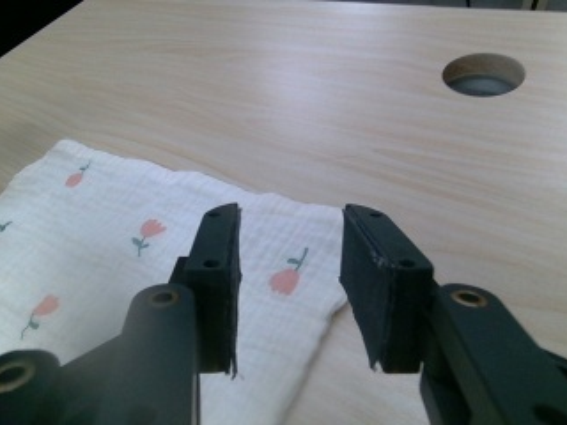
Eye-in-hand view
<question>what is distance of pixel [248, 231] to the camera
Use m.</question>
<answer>0.225 m</answer>
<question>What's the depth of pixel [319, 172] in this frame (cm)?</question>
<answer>24.3 cm</answer>
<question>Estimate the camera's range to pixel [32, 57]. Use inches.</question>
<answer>18.1 in</answer>
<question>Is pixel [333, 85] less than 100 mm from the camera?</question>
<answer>No</answer>
